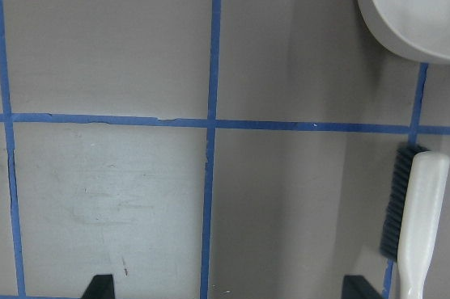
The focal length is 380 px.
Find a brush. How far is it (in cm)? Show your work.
Location: (410, 225)
Opposite edges: (384, 227), (435, 236)
Size in pixels = √((435 - 384)² + (236 - 227)²) = 52 px
True size ≈ 6.0 cm
Depth = focal length · true size / size in pixels = 380 · 6.0 / 52 = 43.8 cm
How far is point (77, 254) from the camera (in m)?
0.480
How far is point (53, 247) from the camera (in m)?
0.477
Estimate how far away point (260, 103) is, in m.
0.436
